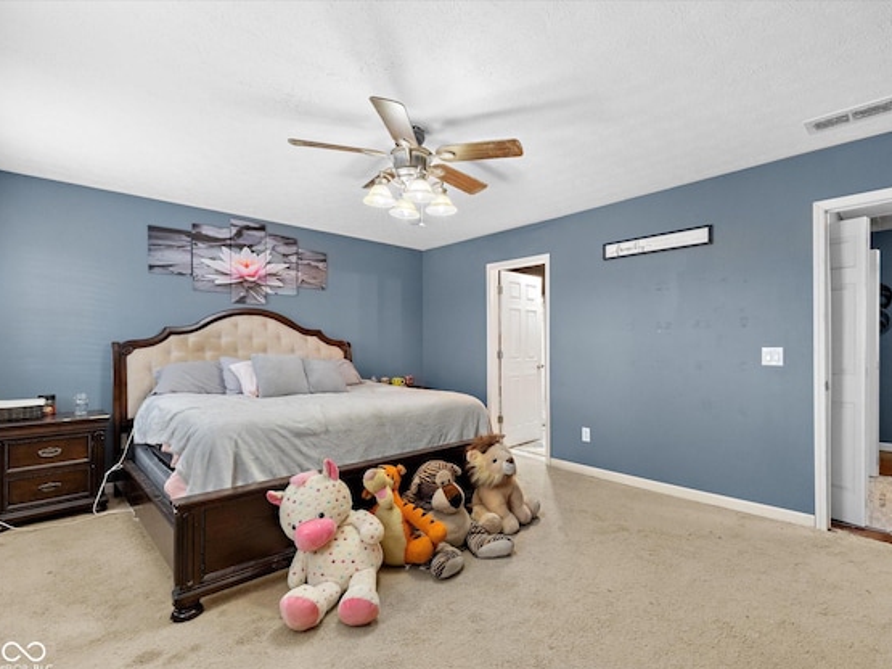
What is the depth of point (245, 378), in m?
3.684
